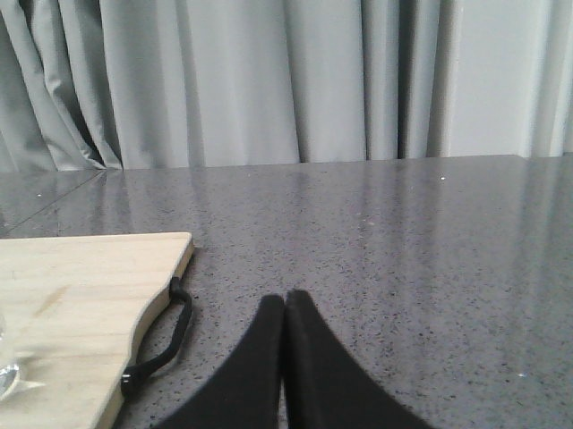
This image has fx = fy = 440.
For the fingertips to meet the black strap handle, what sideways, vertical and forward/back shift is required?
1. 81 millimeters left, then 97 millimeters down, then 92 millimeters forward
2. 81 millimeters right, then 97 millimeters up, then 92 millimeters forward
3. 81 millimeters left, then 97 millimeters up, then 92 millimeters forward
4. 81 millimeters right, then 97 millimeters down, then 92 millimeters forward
1
